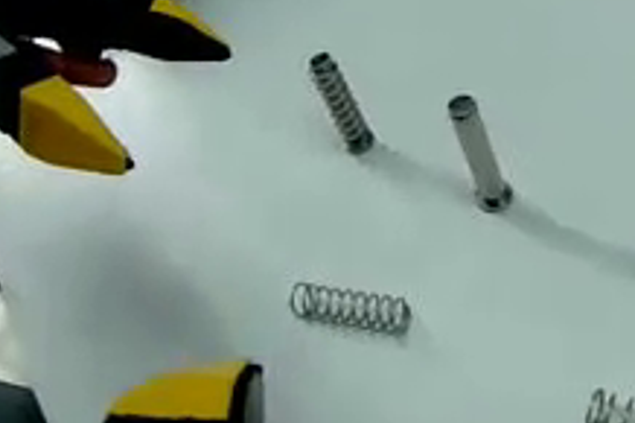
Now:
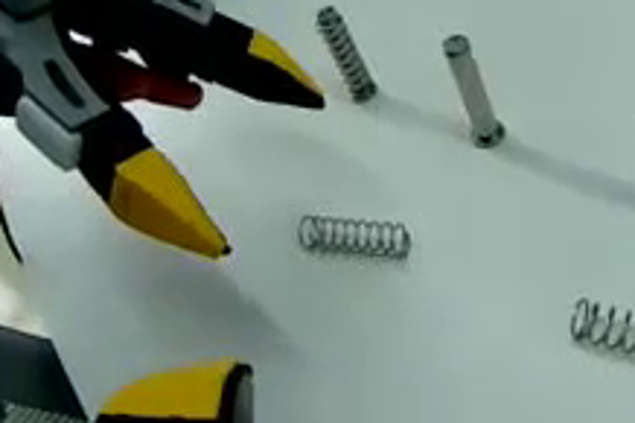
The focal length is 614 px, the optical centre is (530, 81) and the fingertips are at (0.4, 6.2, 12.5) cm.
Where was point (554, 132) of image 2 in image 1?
[568, 198]
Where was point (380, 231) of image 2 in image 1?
[378, 304]
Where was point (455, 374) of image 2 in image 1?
out of view
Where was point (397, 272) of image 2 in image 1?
[397, 348]
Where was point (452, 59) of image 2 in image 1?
[458, 121]
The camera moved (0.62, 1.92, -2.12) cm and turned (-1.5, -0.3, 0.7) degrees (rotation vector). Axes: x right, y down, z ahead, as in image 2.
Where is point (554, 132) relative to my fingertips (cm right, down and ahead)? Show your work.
In image 1: (568, 198)
Lens distortion: small
With the camera's turn undone = (568, 198) rotated by (1.5, 0.3, -0.7) degrees = (572, 181)
Parallax in y = 181 - 132 = 49 px
Pixels from centre = 181 - 81 = 100 px
Depth = (focal length * move down - pixels from centre * move ahead) / parallax = (614 * 1.92 - 100 * (-2.12)) / 49 = (1178.88 - (-212)) / 49 = 1390.88 / 49 = 28.4 cm
Right of the camera = (x - centre x) * depth / focal length = (554 - 530) * 28.4 / 614 = 1.1 cm
Down from the camera = (y - centre y) * depth / focal length = (132 - 81) * 28.4 / 614 = 2.4 cm
Offset = (right, down, depth) - fingertips = (1.1, 2.4, 28.4) - (0.4, 6.2, 12.5) = (0.7, -3.8, 15.9) cm
Between the fingers? no
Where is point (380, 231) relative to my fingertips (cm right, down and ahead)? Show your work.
In image 1: (378, 304)
Lens distortion: too large to triangulate
Estimated depth ~ 25.4 cm
Right of the camera ~ -6.5 cm
Down from the camera ~ 6.5 cm
Offset = (right, down, depth) - fingertips = (-6.5, 6.5, 25.4) - (0.4, 6.2, 12.5) = (-6.9, 0.3, 12.9) cm
Between the fingers? no
